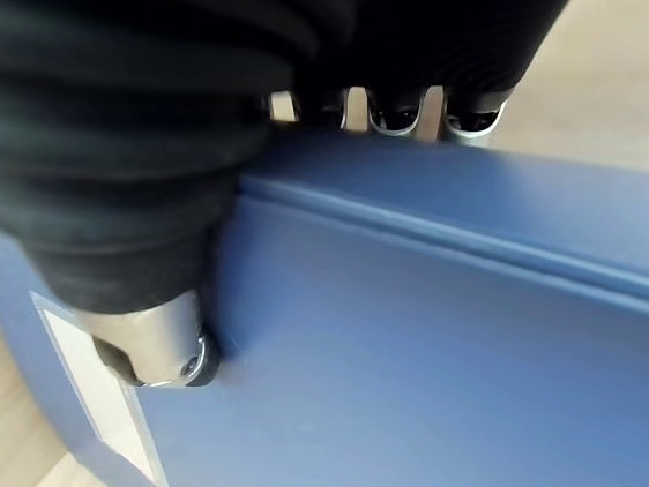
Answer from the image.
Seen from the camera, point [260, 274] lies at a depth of 8.0 centimeters.
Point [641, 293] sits 5.0 centimeters from the camera.
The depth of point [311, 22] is 5.7 centimeters.
